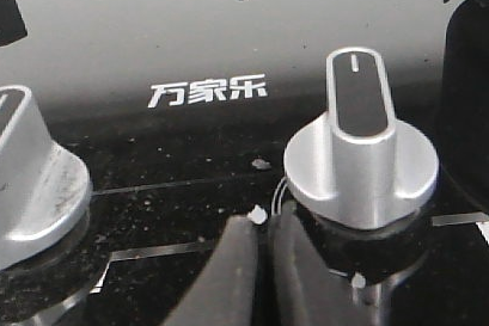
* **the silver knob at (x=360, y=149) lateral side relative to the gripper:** right
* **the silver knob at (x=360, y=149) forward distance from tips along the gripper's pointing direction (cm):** 2.6
